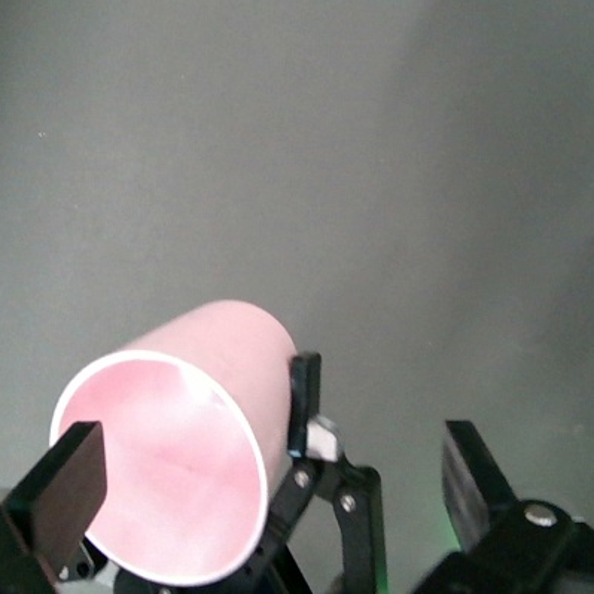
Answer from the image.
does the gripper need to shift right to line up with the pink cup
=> no
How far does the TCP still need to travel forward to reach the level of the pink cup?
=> roughly 8.9 centimeters
